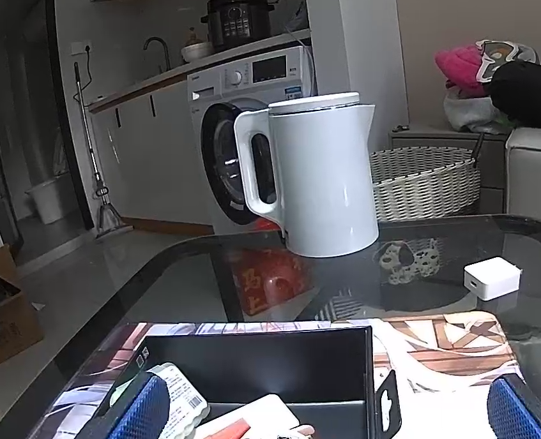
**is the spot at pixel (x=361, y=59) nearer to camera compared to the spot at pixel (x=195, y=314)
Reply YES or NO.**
NO.

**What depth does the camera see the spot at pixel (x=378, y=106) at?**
About 1.40 m.

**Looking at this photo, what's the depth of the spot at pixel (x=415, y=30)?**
About 1.49 m.

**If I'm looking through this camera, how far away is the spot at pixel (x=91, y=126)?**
About 2.44 m.

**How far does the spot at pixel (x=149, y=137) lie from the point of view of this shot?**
About 2.10 m.

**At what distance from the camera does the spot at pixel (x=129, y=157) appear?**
About 2.30 m.

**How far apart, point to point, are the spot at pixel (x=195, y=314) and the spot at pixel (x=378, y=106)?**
About 1.19 m.

